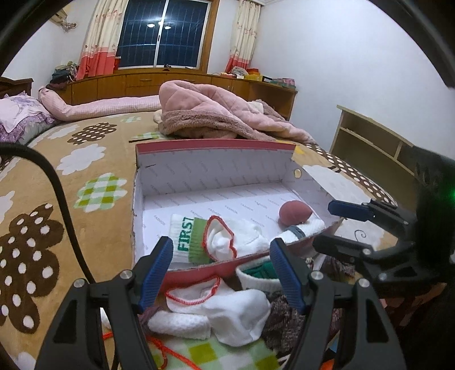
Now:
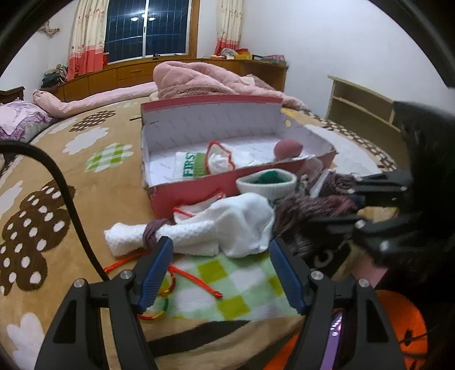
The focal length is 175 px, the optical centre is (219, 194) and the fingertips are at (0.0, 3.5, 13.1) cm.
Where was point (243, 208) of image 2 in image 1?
[238, 311]
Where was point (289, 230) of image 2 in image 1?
[278, 328]
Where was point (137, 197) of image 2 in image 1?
[126, 259]
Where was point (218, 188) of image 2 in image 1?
[215, 273]
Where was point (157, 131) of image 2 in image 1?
[153, 175]
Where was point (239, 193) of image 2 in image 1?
[236, 282]
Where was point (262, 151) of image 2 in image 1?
[267, 207]
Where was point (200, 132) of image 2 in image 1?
[201, 179]
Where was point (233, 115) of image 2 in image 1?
[239, 162]
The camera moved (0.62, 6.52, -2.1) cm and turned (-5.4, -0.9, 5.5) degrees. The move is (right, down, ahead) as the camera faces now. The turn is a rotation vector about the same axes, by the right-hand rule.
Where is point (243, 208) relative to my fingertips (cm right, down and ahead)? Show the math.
In image 1: (238, 311)
Lens distortion: too large to triangulate
Depth ≈ 13.8 cm
Right of the camera = (x - centre x) · depth / focal length = (243 - 219) · 13.8 / 175 = 1.9 cm
Down from the camera = (y - centre y) · depth / focal length = (208 - 194) · 13.8 / 175 = 1.1 cm
Offset = (right, down, depth) - fingertips = (1.9, 1.1, 13.8) - (0.0, 3.5, 13.1) = (1.9, -2.4, 0.7) cm
Between the fingers? no
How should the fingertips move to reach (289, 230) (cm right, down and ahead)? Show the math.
In image 1: (278, 328)
Lens distortion: too large to triangulate
Depth ≈ 13.7 cm
Right of the camera ≈ 5.9 cm
Down from the camera ≈ 3.0 cm
Offset = (right, down, depth) - fingertips = (5.9, 3.0, 13.7) - (0.0, 3.5, 13.1) = (5.9, -0.5, 0.6) cm
Between the fingers? no
